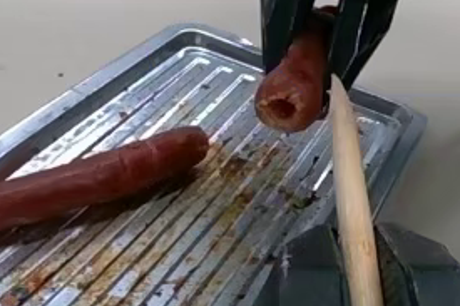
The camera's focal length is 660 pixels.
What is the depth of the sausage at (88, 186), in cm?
23.0
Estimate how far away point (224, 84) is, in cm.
31.0
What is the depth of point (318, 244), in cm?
8.3
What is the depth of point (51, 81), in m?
0.291
